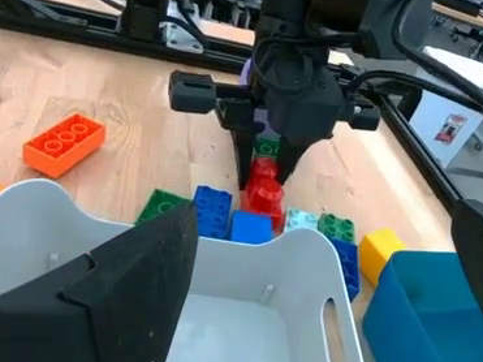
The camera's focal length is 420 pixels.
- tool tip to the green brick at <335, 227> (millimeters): 272
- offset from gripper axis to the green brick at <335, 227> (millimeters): right 35 / down 144
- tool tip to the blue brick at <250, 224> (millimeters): 227
